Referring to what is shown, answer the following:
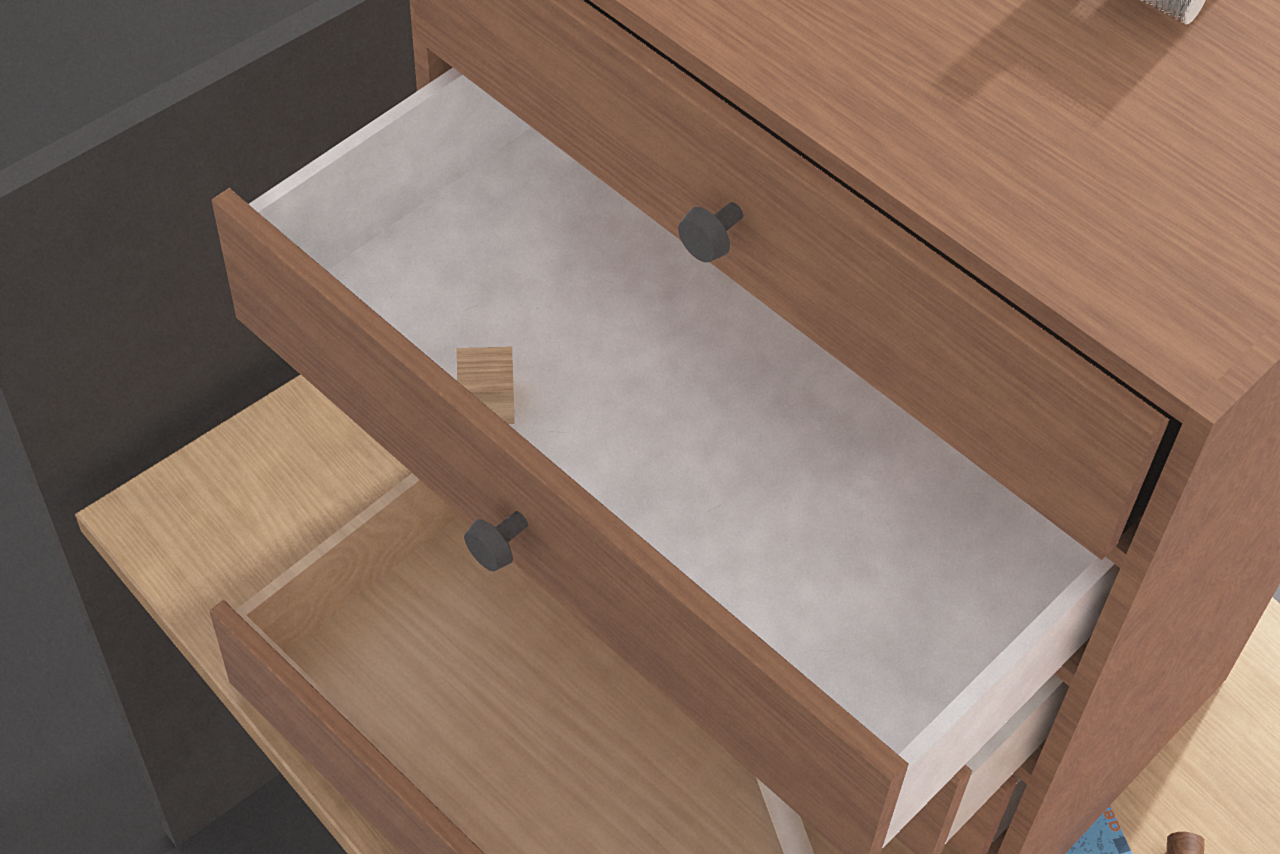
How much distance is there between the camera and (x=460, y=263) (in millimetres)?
1173

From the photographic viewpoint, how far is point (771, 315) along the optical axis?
3.798ft

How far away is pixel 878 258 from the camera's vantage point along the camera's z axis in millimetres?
919

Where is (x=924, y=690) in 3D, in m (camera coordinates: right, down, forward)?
(0.143, 0.133, 1.021)

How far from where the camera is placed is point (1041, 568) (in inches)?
41.93

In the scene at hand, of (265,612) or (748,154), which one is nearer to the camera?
(748,154)

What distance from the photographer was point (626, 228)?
119.2cm

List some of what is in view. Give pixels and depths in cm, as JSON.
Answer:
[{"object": "cube", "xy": [489, 377], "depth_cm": 108.8}]

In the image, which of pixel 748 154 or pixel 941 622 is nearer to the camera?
pixel 748 154

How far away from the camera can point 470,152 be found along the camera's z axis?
120.3 centimetres

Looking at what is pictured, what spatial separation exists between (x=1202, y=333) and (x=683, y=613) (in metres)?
0.264

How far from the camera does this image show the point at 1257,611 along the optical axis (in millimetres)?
1339

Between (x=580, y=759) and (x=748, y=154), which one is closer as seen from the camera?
(x=748, y=154)

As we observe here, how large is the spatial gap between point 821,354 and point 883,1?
23.4 cm

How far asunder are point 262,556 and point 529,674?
22.5cm

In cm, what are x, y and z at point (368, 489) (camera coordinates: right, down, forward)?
(-20.4, 4.7, 152.0)

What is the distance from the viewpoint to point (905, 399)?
97.2cm

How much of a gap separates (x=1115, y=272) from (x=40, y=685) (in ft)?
5.058
